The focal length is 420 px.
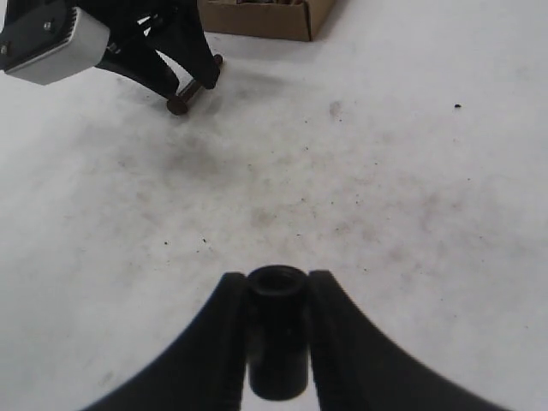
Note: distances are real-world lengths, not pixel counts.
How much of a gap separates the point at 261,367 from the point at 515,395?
0.517ft

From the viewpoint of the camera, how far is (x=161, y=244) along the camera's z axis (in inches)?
11.87

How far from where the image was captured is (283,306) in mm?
107

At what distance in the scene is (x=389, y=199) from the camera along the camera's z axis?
0.911 feet

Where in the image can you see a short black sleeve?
(276, 351)

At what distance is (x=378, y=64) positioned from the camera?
348mm

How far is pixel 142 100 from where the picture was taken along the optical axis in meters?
0.396

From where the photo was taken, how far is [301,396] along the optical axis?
227 millimetres

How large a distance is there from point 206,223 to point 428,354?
16.4cm

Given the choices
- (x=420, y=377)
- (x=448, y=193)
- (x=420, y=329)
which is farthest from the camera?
(x=448, y=193)

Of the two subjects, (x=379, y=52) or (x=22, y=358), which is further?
(x=379, y=52)

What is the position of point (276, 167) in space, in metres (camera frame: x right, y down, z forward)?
(0.001, -0.015, 0.315)

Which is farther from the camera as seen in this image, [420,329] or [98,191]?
[98,191]

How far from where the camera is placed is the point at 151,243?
0.304 meters

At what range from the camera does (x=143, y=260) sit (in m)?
0.298

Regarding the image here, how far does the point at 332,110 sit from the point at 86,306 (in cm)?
22.9

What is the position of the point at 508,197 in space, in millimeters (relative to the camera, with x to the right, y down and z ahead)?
(143, 6, 259)

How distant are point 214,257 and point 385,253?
11.2cm
